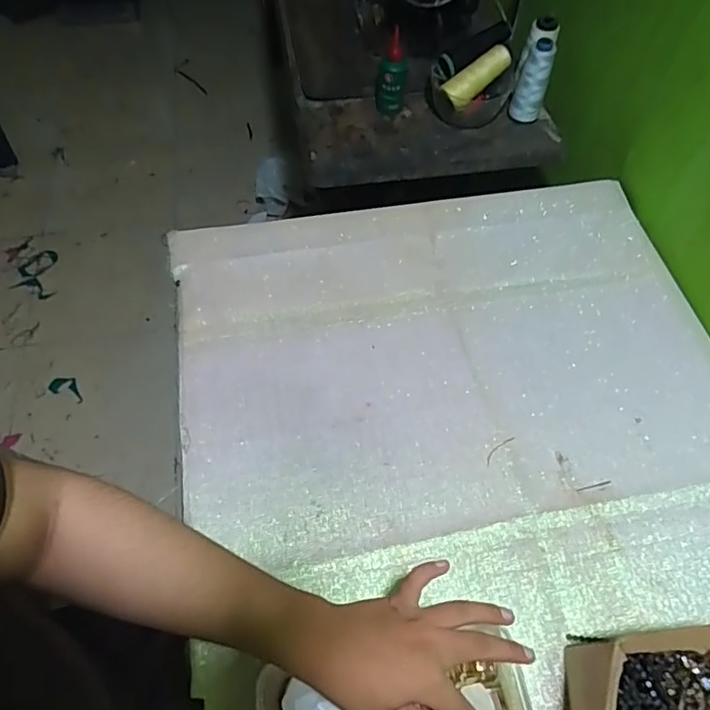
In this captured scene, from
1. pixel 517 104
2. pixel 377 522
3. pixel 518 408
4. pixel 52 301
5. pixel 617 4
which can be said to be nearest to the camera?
pixel 377 522

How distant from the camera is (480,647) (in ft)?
1.21

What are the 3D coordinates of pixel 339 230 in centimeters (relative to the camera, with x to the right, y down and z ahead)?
(-1.9, -15.7, 68.4)

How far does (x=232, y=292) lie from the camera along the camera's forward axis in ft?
2.14

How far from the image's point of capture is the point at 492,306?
2.121 ft

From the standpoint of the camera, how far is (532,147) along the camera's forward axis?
0.78m

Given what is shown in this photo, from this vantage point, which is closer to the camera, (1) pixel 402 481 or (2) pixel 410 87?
(1) pixel 402 481

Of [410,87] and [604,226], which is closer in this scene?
[604,226]

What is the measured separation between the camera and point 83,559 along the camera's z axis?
31.9 cm

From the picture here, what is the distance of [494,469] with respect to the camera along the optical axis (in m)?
0.54

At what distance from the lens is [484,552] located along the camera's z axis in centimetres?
50.2

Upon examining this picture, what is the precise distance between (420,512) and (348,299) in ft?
0.86

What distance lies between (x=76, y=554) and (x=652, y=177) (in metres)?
0.71

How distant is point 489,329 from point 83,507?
1.510 ft

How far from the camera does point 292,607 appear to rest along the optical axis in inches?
13.82

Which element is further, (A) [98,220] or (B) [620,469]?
(A) [98,220]

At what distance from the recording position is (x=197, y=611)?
33.3 centimetres

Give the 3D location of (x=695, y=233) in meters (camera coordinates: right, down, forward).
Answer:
(0.381, -0.136, 0.604)

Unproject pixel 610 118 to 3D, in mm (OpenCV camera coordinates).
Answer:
(339, -314, 719)

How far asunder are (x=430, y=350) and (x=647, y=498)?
262 millimetres

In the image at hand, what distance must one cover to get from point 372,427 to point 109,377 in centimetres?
108.2

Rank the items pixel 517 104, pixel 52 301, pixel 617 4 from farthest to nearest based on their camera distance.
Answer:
1. pixel 52 301
2. pixel 517 104
3. pixel 617 4

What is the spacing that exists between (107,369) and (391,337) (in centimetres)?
106.9
